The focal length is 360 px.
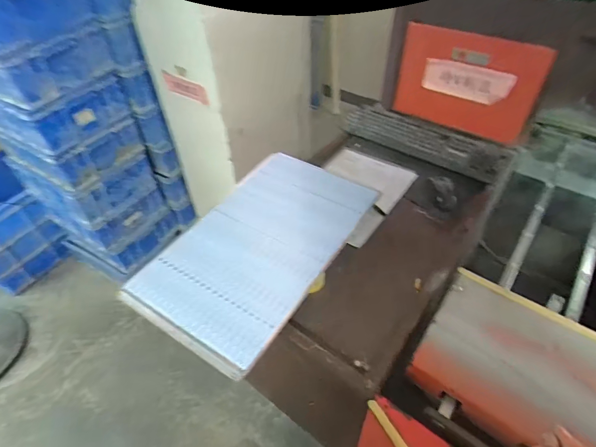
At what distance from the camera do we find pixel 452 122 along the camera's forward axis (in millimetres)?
986

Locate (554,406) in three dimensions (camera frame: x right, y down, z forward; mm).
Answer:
(355, 253, 504)

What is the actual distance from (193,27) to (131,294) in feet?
2.786

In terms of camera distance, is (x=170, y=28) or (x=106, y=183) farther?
(x=106, y=183)

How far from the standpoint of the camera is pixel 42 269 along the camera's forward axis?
5.948 feet

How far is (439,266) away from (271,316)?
0.347 m

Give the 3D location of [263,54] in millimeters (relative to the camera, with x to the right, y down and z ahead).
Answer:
(-153, -748, 1604)

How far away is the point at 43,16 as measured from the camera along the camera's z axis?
1049 mm

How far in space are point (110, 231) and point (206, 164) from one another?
19.93 inches

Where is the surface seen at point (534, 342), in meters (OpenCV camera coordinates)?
(0.342, 0.173, 0.527)

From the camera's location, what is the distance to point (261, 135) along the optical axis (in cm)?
166.3

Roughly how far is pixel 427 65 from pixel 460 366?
72.7cm

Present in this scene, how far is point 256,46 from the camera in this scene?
5.253 ft

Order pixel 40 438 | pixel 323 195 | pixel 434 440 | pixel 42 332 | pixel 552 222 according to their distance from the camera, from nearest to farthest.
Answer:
pixel 434 440 → pixel 323 195 → pixel 552 222 → pixel 40 438 → pixel 42 332

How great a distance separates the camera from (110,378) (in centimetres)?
141.0

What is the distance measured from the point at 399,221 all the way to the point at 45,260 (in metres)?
1.816

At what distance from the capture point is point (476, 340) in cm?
54.4

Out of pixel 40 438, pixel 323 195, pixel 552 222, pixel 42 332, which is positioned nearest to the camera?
pixel 323 195

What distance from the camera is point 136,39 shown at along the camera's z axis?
4.071 ft

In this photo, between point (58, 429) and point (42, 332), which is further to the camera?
point (42, 332)

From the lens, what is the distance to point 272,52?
158.9cm

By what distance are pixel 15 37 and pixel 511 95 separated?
1323 millimetres

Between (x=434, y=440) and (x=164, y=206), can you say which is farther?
(x=164, y=206)
